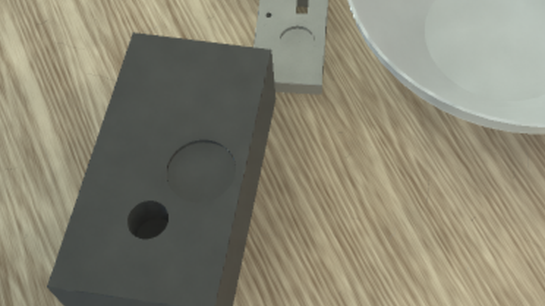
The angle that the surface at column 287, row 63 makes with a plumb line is 90°.
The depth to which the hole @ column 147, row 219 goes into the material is 1in.
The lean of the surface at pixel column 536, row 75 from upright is 90°.
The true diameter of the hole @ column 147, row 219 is 1in.
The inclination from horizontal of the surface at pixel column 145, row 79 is 0°.
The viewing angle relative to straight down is 27°.
